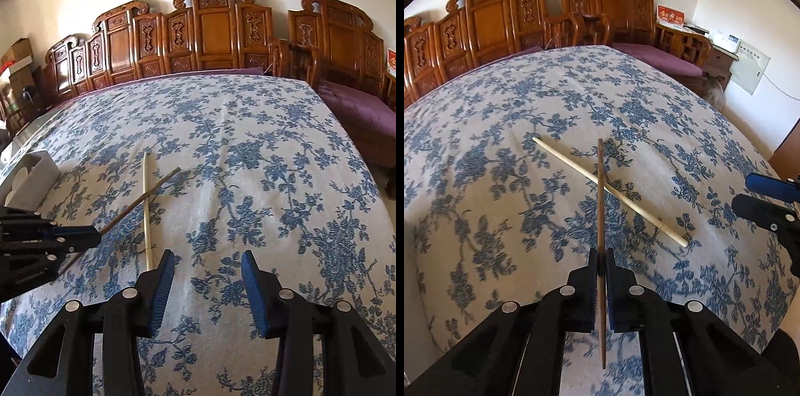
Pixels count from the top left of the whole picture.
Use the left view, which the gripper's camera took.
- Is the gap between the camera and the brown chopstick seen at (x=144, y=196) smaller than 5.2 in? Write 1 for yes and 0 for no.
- 0
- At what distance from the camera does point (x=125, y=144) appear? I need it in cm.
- 32.8 cm or so.
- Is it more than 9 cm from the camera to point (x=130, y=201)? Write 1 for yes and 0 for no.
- 1
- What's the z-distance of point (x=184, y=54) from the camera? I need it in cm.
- The camera is 105.2 cm from point (x=184, y=54).
